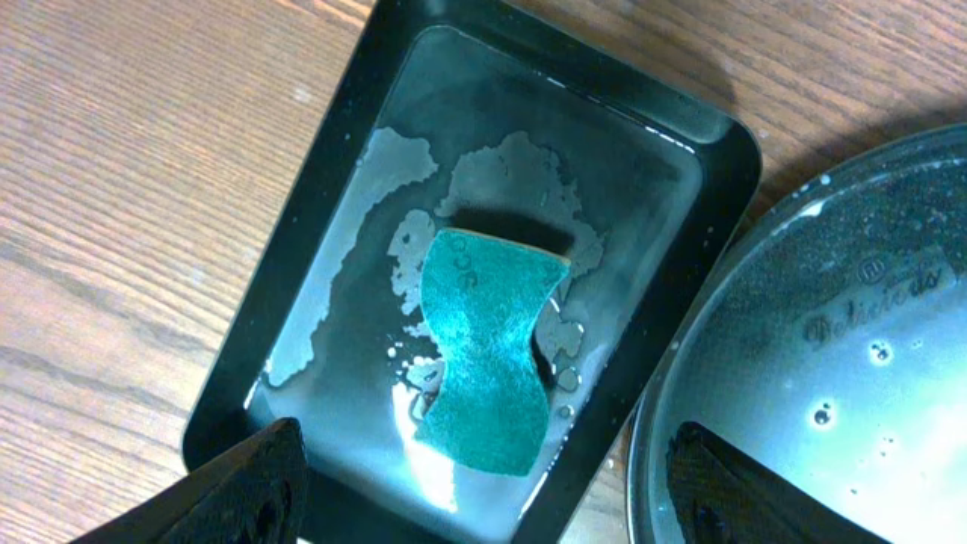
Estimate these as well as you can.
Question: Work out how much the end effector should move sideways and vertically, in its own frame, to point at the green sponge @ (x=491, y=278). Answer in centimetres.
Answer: 0.2 to the right / 3.3 down

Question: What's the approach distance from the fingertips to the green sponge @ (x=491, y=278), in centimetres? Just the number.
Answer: 13.7

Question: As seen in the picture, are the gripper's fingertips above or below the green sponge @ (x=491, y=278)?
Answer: below

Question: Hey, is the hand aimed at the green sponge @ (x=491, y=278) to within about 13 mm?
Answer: no

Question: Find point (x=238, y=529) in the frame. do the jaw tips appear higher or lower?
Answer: higher

